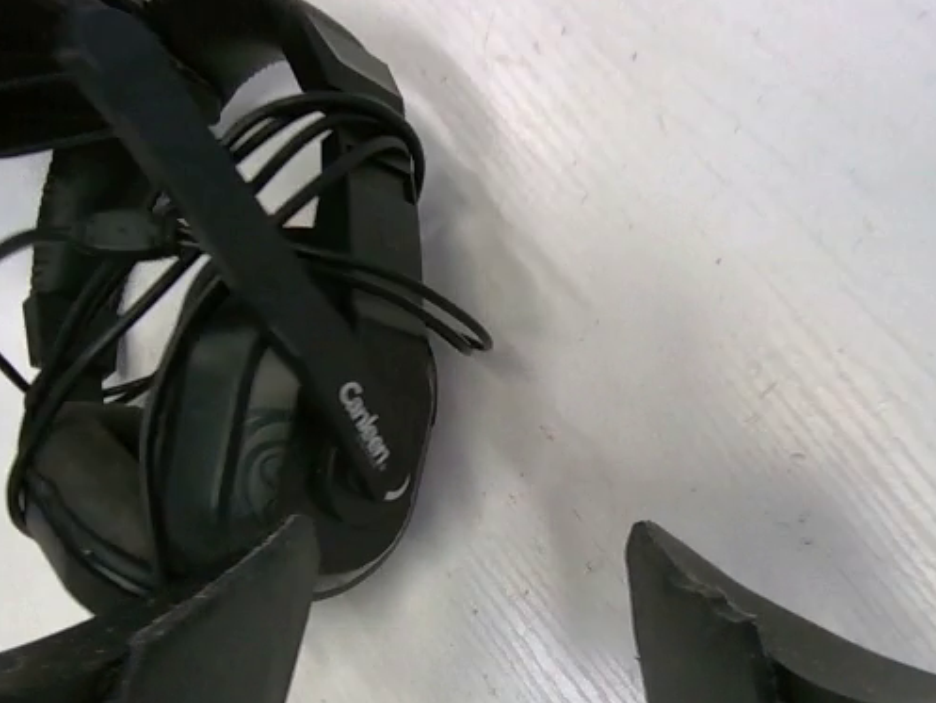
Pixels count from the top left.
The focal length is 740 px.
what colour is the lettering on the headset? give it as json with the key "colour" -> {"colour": "white"}
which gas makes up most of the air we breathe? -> nitrogen
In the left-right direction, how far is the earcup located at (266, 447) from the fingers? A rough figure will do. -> 5 cm left.
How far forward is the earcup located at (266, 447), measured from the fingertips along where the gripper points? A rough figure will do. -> 3 cm.
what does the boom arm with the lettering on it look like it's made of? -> black plastic
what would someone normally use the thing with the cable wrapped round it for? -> listening to audio and talking
